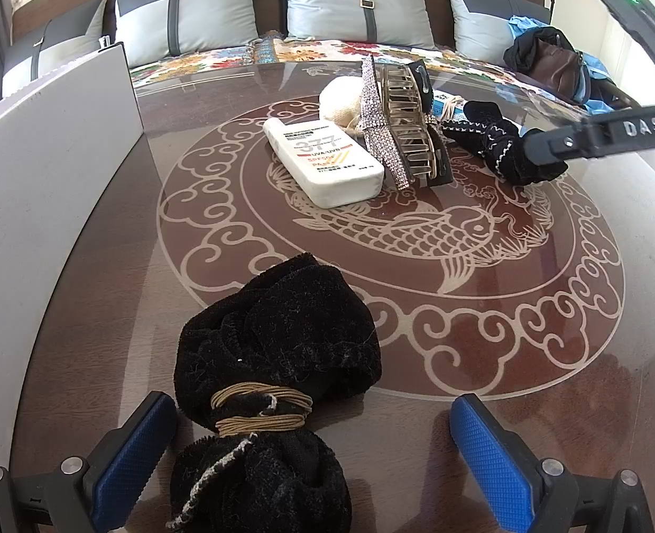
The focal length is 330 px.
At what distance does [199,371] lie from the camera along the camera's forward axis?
8.4 cm

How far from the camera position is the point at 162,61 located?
861 mm

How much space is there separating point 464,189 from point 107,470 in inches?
9.43

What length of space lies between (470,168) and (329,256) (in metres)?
0.15

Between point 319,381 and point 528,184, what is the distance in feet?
0.80

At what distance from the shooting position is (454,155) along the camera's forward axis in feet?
0.80

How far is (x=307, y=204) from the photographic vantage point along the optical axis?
186 millimetres

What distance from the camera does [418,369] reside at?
0.398 feet

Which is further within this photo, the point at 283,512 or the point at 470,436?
the point at 470,436

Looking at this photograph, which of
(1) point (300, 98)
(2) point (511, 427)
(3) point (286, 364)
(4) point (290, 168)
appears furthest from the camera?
(1) point (300, 98)

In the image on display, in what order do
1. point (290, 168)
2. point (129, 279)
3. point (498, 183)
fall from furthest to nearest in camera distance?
point (498, 183) → point (290, 168) → point (129, 279)

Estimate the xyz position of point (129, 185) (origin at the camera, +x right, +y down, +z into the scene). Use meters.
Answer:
(-0.145, -0.064, 0.204)

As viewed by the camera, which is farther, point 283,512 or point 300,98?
point 300,98

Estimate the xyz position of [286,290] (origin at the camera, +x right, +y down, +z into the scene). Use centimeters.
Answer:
(-1.2, 0.7, 9.8)

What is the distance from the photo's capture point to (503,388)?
116 millimetres

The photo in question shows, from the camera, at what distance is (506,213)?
196mm

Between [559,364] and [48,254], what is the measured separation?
27.5 centimetres

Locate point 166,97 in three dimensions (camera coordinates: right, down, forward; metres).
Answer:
(-0.203, -0.228, 0.347)

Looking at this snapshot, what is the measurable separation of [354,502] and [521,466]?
56 mm

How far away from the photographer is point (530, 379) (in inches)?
4.66

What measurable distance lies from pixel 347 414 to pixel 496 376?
66 mm

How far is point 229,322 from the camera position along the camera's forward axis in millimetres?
93

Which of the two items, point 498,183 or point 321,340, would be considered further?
point 498,183
